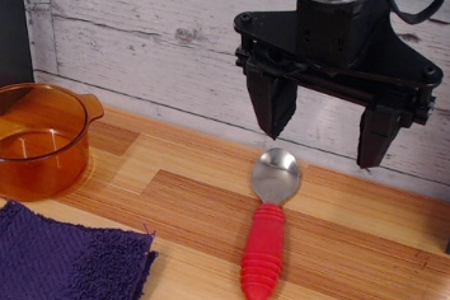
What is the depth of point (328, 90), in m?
0.382
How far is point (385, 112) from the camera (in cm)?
35.9
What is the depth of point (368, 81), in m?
0.372
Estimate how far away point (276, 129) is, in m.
0.421
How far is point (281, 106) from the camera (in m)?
0.414
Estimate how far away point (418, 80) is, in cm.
34.5
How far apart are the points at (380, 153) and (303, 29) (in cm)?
7.8
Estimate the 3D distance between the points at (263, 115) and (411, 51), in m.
0.084
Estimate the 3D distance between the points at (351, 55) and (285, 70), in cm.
4.6
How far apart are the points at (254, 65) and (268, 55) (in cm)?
0.8
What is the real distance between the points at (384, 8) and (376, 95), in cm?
4.0
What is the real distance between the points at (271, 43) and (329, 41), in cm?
3.4
